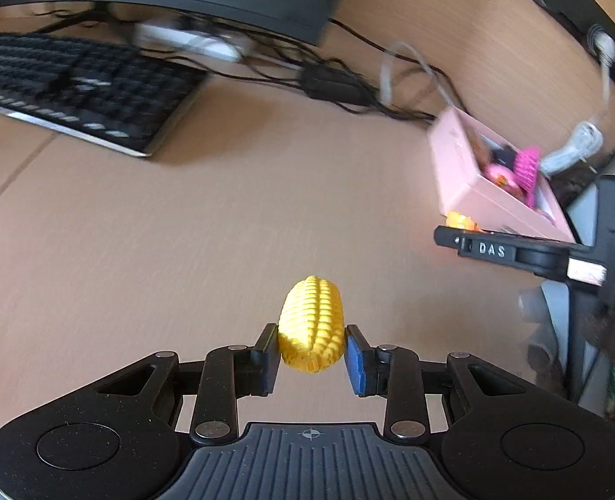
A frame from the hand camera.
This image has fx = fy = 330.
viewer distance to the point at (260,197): 28.8 cm
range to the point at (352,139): 39.8 cm
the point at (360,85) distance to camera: 43.0 cm
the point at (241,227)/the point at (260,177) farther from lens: The point at (260,177)
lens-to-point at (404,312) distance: 26.8 cm
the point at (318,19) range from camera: 30.4 cm
